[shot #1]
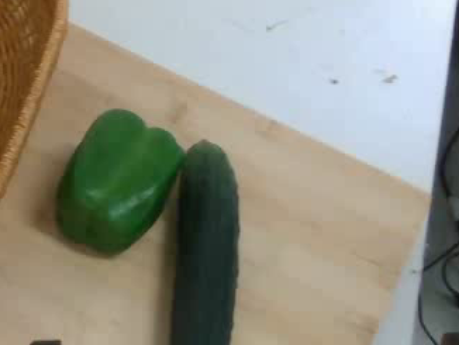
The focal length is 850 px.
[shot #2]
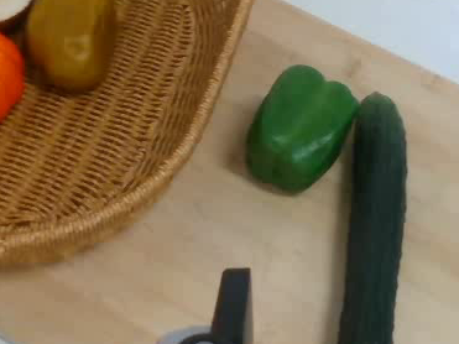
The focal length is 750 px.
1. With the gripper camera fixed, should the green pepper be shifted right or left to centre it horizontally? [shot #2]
left
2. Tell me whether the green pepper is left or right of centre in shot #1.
left
